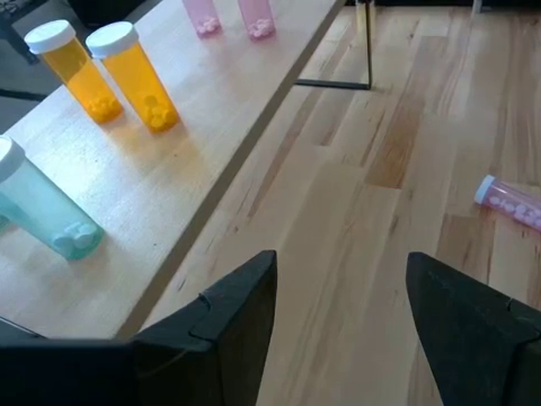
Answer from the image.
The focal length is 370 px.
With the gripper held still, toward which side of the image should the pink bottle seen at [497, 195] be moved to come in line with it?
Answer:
Left
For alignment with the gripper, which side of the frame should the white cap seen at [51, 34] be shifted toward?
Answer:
Right
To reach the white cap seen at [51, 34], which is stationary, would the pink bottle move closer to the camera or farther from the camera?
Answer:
Closer
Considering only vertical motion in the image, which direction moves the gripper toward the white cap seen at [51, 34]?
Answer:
Up
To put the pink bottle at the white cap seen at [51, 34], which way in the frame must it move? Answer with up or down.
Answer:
Up
